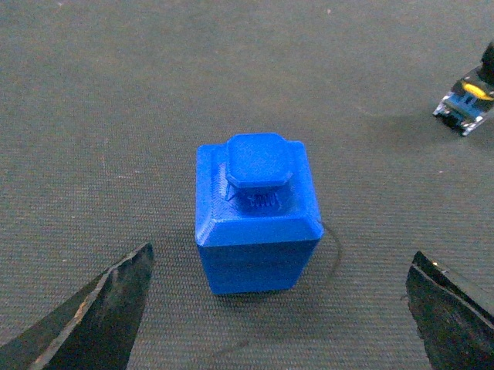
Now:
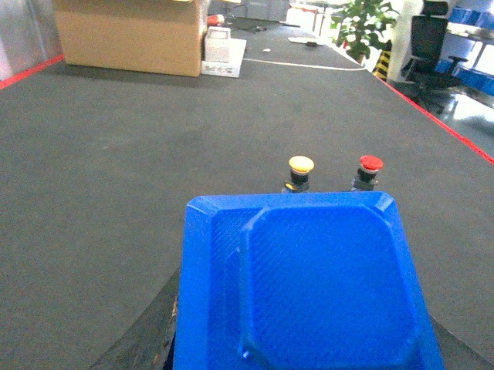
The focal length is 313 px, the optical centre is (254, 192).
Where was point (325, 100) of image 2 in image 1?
out of view
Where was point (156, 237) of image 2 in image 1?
[157, 231]
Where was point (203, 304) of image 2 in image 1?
moved
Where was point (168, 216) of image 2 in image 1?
[184, 172]
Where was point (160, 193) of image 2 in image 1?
[165, 111]
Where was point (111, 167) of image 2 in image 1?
[70, 54]
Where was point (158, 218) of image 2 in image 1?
[162, 176]
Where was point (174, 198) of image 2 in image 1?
[196, 123]
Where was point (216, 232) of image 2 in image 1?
moved
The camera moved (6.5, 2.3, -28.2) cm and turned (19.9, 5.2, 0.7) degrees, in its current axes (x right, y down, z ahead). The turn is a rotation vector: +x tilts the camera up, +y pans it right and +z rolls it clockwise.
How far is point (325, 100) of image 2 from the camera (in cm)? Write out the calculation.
Same point in image 1: out of view, so can't triangulate
Depth: about 105.0 cm
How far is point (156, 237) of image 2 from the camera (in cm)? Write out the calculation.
Same point in image 1: (157, 231)
Lens distortion: small
With the camera's turn undone = (157, 231) rotated by (-19.9, -5.2, -0.7) degrees = (112, 357)
Disparity in y = 357 - 237 = 120 px
Pixels from centre = 357 - 192 = 165 px
Depth = (focal length * move down - pixels from centre * move ahead) / disparity = (313 * 2.3 - 165 * (-28.2)) / 120 = (719.9 - (-4653)) / 120 = 5372.9 / 120 = 44.8 cm
